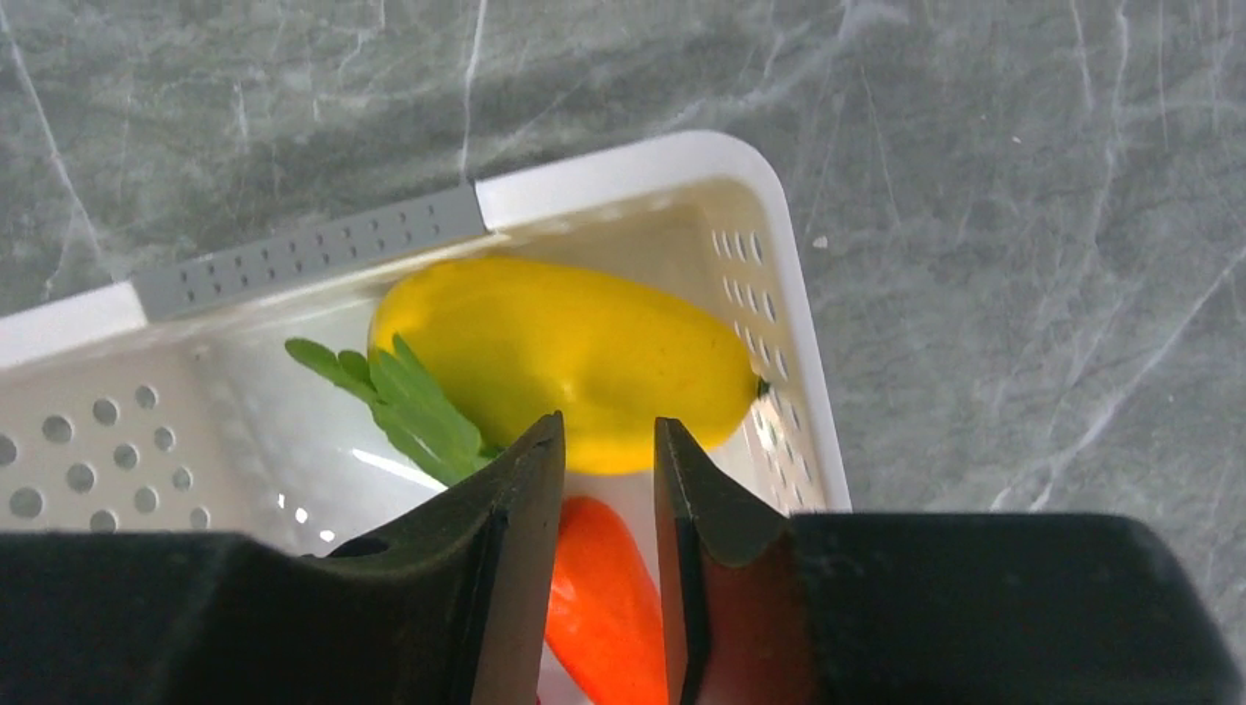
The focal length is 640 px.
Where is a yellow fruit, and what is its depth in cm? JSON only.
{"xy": [538, 337], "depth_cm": 16.7}
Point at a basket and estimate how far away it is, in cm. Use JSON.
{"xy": [175, 432], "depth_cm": 21.3}
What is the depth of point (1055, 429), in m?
0.241
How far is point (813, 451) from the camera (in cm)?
15.5
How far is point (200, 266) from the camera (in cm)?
14.1
